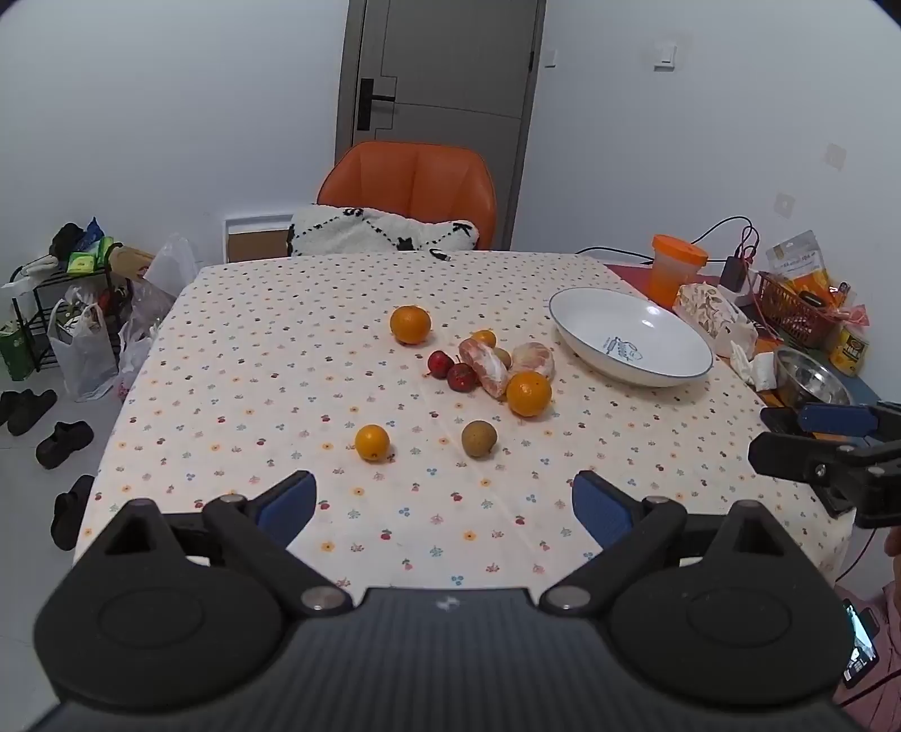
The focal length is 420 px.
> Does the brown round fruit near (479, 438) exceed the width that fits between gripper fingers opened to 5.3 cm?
no
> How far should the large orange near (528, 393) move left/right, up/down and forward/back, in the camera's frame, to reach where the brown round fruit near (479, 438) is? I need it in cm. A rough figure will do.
left by 4 cm, down by 3 cm and back by 4 cm
